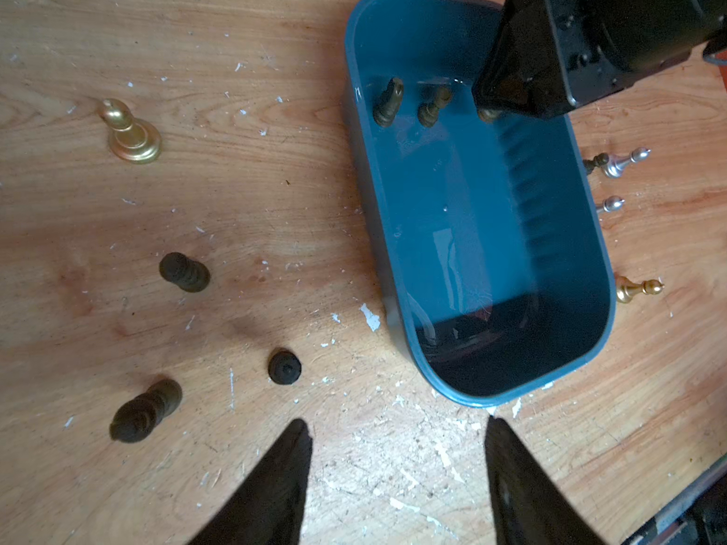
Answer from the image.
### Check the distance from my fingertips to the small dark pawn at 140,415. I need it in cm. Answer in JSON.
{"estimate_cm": 11.3}

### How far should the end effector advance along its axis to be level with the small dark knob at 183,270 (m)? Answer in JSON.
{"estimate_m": 0.069}

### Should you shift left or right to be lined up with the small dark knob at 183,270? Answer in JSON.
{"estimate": "left"}

